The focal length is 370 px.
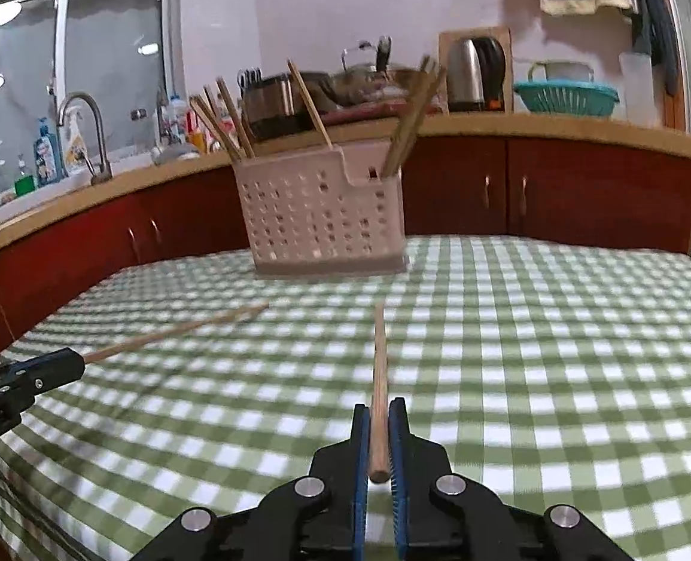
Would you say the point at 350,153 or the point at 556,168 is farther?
the point at 556,168

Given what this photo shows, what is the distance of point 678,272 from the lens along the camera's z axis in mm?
315

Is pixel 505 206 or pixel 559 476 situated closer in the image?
pixel 559 476

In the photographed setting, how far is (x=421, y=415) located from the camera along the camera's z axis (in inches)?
7.59

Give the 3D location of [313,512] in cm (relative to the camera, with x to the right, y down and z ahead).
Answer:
(-0.8, 5.0, 6.8)

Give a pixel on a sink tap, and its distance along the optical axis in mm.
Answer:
(103,155), 1025 mm

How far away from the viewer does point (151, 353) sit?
309 millimetres

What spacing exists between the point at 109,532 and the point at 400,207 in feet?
1.232

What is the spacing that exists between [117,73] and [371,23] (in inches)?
43.83

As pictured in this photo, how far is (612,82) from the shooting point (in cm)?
76.9

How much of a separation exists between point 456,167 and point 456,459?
0.624 m

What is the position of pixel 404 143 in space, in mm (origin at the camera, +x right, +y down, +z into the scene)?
(53, -131, 329)

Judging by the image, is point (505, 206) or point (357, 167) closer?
point (357, 167)

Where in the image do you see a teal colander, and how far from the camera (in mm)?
[566, 95], 688 mm

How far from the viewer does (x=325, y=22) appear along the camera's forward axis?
4.270 feet

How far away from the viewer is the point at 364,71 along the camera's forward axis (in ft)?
2.883

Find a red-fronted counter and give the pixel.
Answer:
(554, 191)

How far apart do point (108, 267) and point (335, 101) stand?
2.535ft

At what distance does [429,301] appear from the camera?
330mm

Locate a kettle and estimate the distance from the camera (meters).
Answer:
(473,74), 0.755 meters

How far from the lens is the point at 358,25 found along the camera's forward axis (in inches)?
48.24
